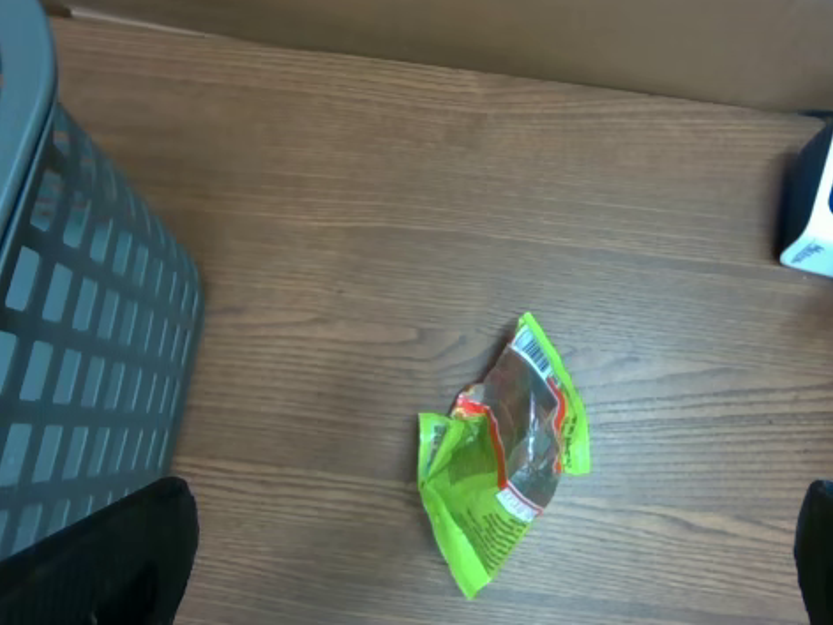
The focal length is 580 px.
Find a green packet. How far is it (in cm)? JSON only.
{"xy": [500, 447], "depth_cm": 40.5}
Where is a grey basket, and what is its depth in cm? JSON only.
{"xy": [60, 283], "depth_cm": 27.4}
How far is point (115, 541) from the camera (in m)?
0.076
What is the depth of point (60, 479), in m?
0.294
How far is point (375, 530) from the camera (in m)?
0.442
